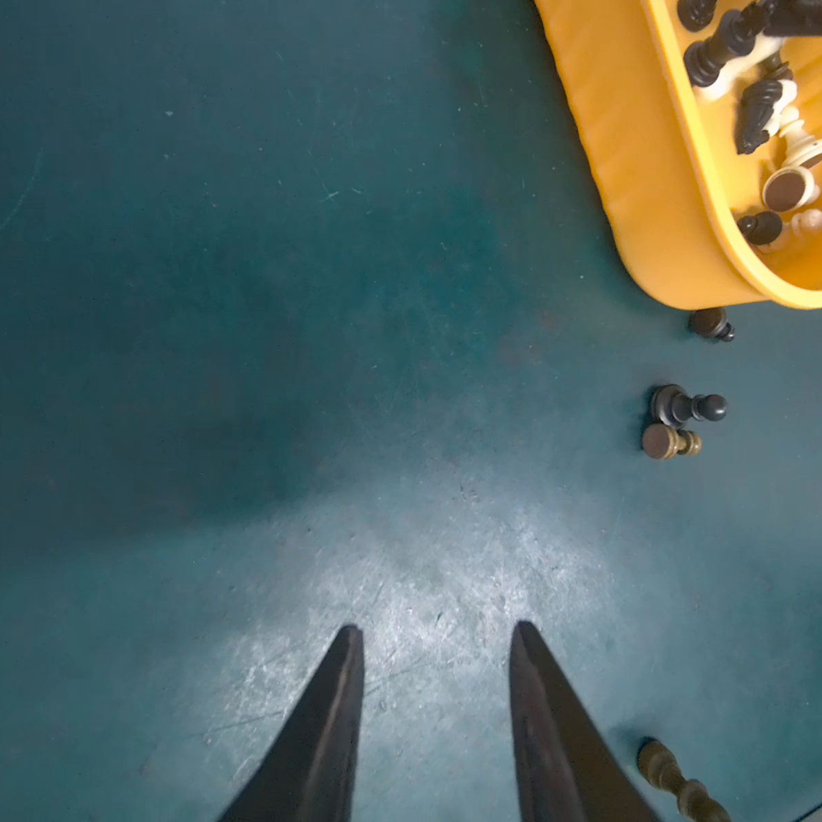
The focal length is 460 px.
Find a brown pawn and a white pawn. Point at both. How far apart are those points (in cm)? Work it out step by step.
Brown pawn: pixel (666, 443), depth ≈ 20.9 cm
White pawn: pixel (803, 227), depth ≈ 22.9 cm
Gap in the image plane ≈ 12.7 cm
Depth gap = 22.9 − 20.9 = 2.0 cm
Distance = √(gap in the image plane² + depth gap²) = √(12.7² + 2.0²) = 12.9 cm
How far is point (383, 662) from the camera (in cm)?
17.7
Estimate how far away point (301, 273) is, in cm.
17.4
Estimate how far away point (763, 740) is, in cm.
23.3
